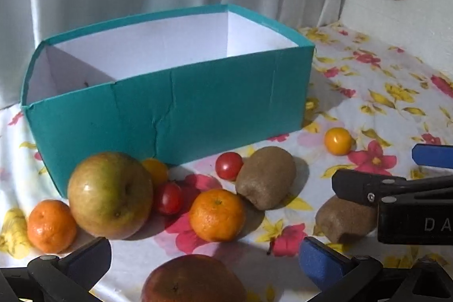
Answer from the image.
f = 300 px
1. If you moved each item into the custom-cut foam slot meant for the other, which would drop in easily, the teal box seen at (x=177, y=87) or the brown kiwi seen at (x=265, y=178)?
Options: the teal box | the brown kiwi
the brown kiwi
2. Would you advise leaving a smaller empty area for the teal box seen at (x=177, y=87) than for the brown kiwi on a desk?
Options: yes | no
no
